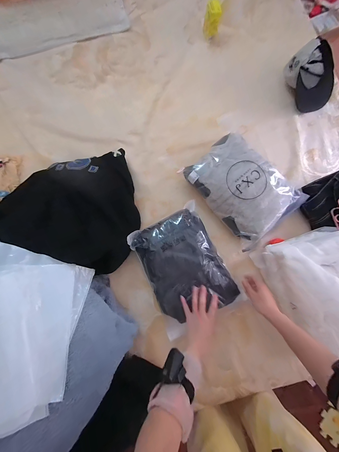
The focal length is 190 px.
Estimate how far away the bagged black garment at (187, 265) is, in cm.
62.6
